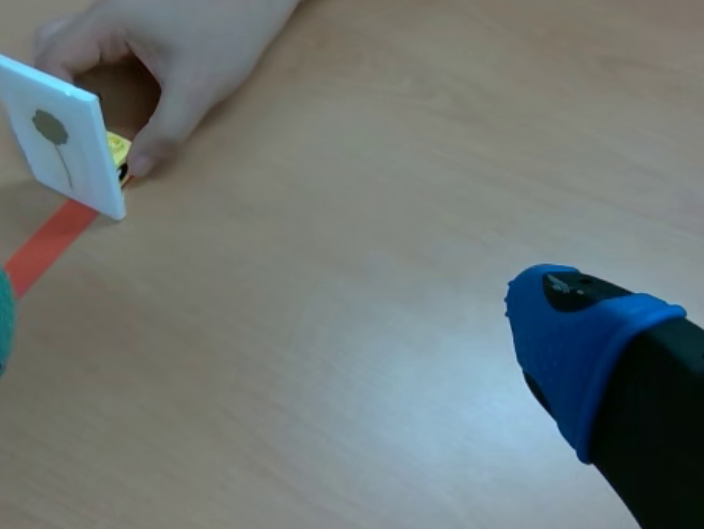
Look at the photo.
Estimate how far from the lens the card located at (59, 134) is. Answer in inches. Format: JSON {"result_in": 11.1}
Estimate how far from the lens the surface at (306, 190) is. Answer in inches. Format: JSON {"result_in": 13.8}
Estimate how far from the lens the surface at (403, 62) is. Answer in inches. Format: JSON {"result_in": 16.1}
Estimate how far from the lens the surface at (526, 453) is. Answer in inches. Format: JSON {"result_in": 11.5}
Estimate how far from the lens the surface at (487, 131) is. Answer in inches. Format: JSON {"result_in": 15.3}
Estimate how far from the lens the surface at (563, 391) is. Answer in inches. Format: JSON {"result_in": 3.9}
